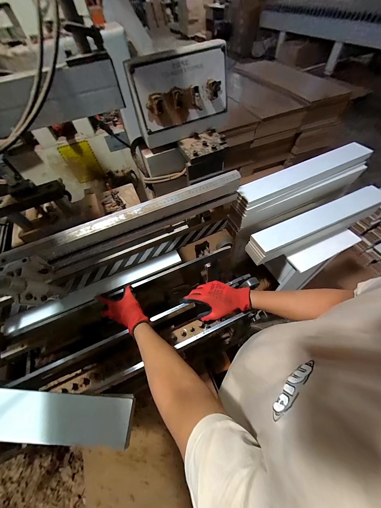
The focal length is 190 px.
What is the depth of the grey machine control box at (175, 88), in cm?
44.0
